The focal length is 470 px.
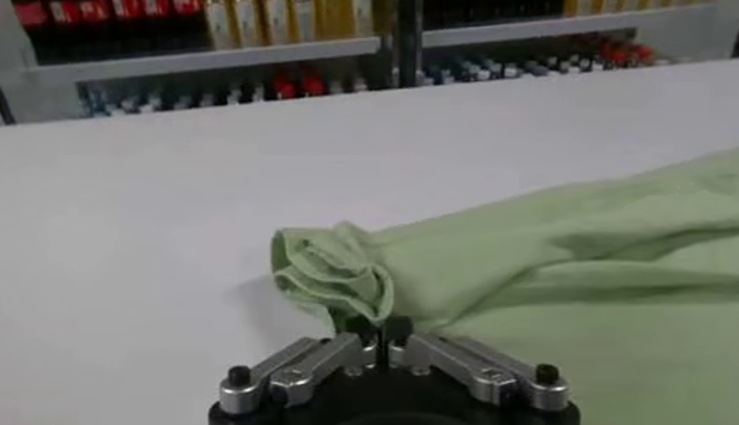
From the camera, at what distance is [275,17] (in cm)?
109.4

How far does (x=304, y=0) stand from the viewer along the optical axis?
3.561 ft

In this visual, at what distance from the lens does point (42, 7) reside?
0.998 m

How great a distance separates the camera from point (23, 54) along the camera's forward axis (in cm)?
109.4

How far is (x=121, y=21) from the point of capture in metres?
1.045

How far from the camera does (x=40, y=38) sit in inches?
40.68

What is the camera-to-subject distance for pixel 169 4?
1050mm

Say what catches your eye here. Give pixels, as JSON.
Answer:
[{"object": "green shirt", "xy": [575, 272]}]
